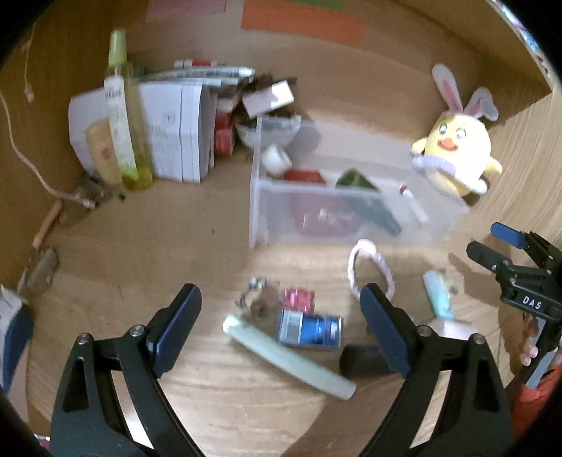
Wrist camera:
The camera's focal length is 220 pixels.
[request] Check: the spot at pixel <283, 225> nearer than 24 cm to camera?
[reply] Yes
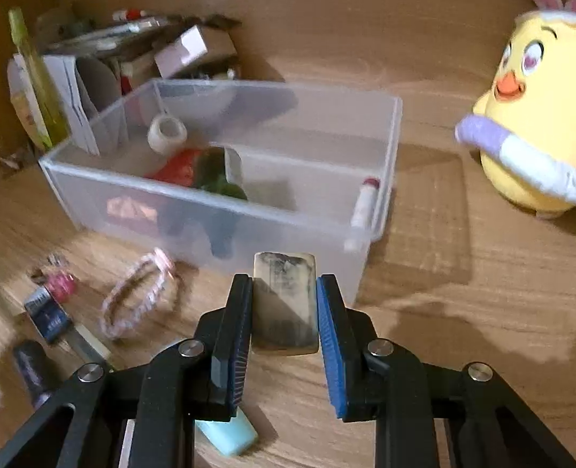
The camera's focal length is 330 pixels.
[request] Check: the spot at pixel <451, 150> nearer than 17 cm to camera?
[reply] No
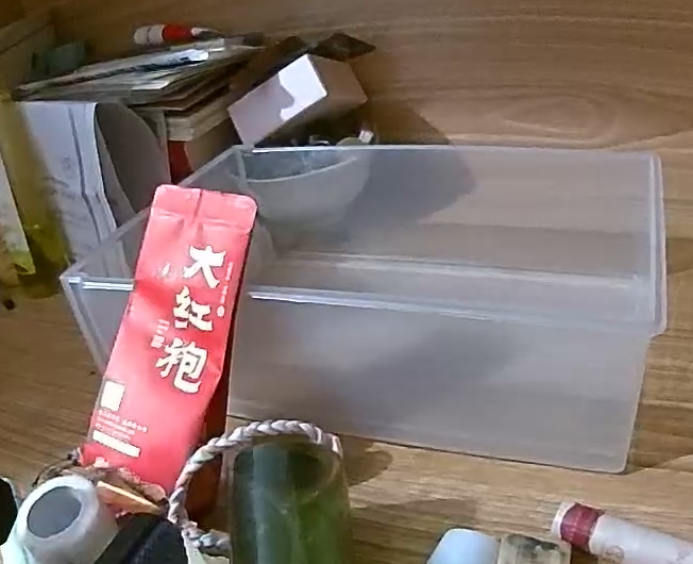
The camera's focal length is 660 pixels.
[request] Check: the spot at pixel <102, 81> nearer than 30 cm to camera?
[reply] No
